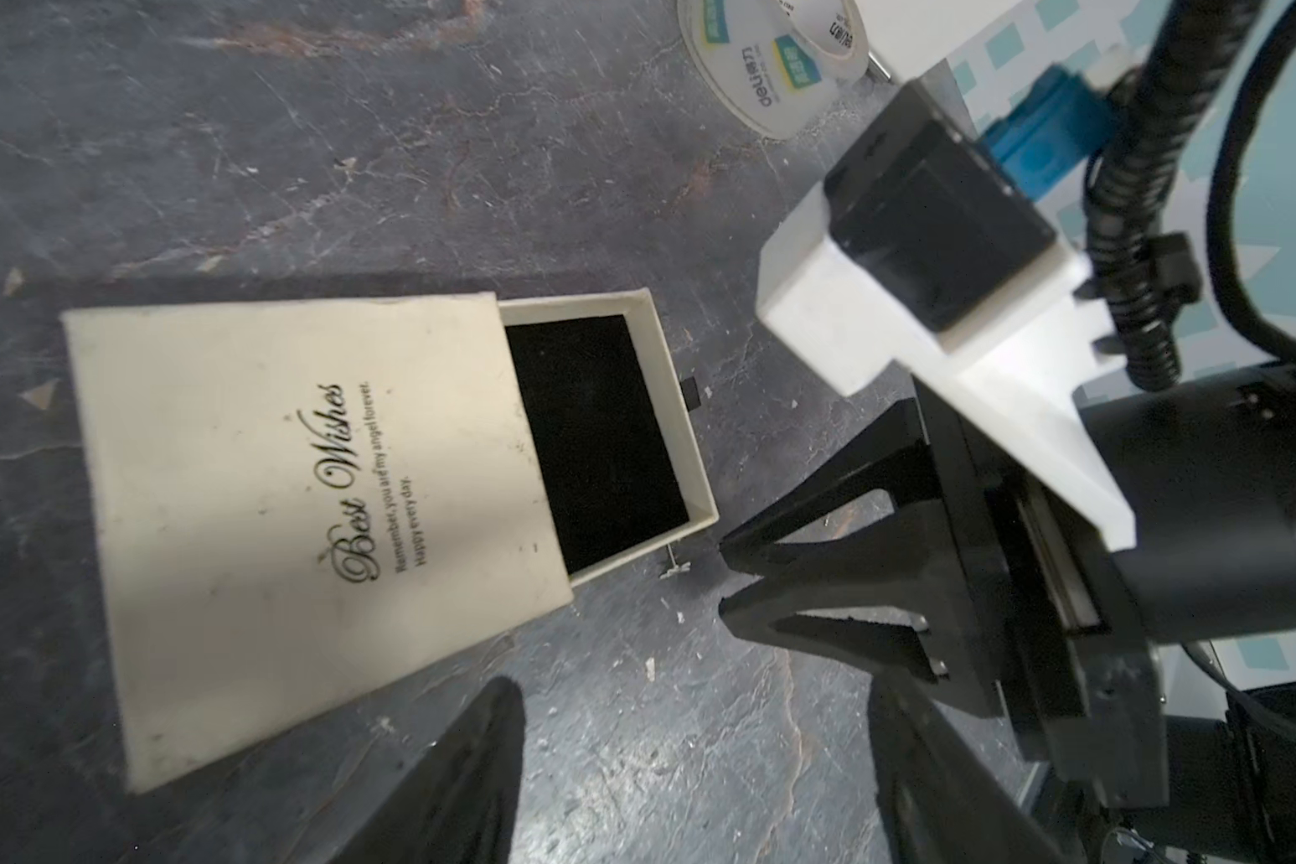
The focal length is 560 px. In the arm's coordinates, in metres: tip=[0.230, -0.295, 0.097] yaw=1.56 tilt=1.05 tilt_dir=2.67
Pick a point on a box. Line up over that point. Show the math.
Box: at (370, 476)
Spot straight below the gripper: (507, 690)
Gap right in the image ≈ -0.049 m
Gap up in the image ≈ 0.040 m
Image right, in the arm's axes = (cos(yaw), sin(yaw)) = (cos(1.56), sin(1.56)) = (0.011, 1.000)
Image up, in the arm's axes = (-sin(yaw), cos(yaw)) = (-1.000, 0.011)
Move = gap right * image right + gap up * image up = -0.049 * (0.011, 1.000) + 0.040 * (-1.000, 0.011) = (-0.041, -0.049) m
Target = tip + move = (0.230, -0.295) + (-0.041, -0.049) = (0.189, -0.344) m
Distance to move = sqrt((-0.041)^2 + (-0.049)^2) = 0.064 m
Lined up before moving (within 0.02 m)? 0.064 >= 0.02, so no
